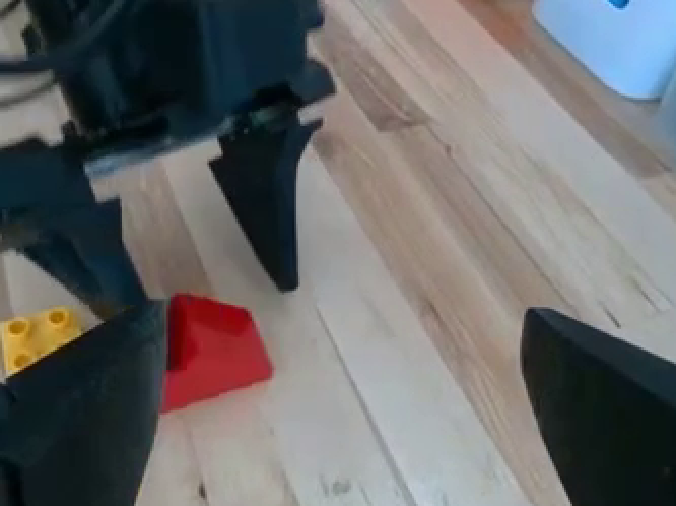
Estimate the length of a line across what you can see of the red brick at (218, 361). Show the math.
Physical size ≈ 4.0 cm
Edge pixels: (216, 396), (222, 301)
Size in pixels = sqrt((222 - 216)^2 + (396 - 301)^2) = 95 px
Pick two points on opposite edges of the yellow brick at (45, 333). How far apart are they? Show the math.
Physical size ≈ 3.2 cm
Edge pixels: (0, 349), (79, 323)
Size in pixels = sqrt((79 - 0)^2 + (349 - 323)^2) = 83 px
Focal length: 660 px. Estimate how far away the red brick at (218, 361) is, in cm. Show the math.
Distance = focal length * physical size / size in pixels = 660 * 4.0 / 95 = 27.8 cm
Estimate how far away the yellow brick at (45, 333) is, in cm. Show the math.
Distance = focal length * physical size / size in pixels = 660 * 3.2 / 83 = 25.4 cm
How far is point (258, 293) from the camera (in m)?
0.318
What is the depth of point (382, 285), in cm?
32.7
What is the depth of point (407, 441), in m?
0.276
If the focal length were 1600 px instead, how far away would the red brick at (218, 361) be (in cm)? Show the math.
Distance = focal length * physical size / size in pixels = 1600 * 4.0 / 95 = 67.4 cm
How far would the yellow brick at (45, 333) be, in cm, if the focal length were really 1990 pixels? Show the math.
Distance = focal length * physical size / size in pixels = 1990 * 3.2 / 83 = 76.7 cm
